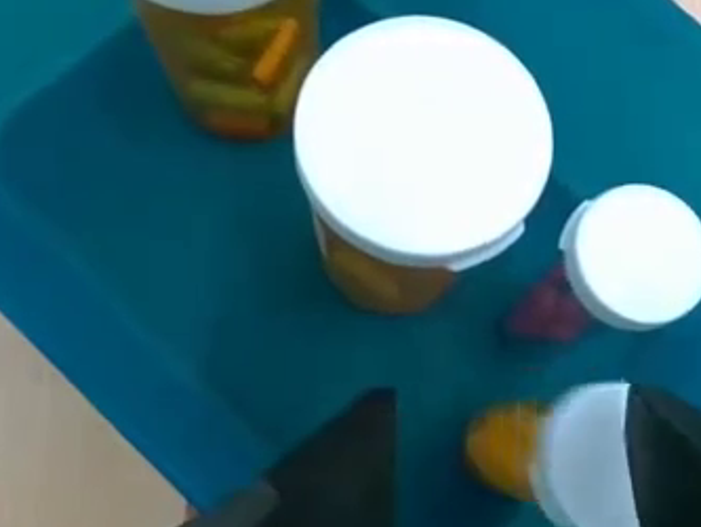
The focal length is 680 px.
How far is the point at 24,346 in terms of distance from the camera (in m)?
0.175

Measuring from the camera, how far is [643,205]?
12.2cm

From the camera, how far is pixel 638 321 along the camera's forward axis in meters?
0.116

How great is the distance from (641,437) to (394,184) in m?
0.054

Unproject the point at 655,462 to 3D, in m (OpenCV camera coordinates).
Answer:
(0.040, 0.026, 0.084)

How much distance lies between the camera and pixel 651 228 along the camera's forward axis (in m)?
0.121

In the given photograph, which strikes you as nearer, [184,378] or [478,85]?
[478,85]

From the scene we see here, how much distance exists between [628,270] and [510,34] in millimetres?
79

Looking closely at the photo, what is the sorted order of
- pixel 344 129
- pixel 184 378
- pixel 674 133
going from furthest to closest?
pixel 184 378, pixel 674 133, pixel 344 129

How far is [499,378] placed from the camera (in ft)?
0.570

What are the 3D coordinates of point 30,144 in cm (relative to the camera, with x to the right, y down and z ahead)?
(-8.1, -3.0, 18.7)

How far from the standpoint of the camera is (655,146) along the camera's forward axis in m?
0.157

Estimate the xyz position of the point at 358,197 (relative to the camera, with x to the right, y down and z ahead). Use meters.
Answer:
(0.002, -0.011, 0.111)

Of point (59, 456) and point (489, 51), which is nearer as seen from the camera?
point (489, 51)

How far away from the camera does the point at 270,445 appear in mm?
168

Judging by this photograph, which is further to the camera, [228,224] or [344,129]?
[228,224]

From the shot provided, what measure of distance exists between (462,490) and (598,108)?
0.100 m

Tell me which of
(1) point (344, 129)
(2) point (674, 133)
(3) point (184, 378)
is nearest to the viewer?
(1) point (344, 129)

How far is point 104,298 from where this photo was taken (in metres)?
0.176

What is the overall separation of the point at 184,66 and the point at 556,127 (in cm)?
9.4

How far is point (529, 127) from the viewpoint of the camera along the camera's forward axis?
115 mm

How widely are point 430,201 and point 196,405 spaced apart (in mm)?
89

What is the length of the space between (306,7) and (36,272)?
93 mm
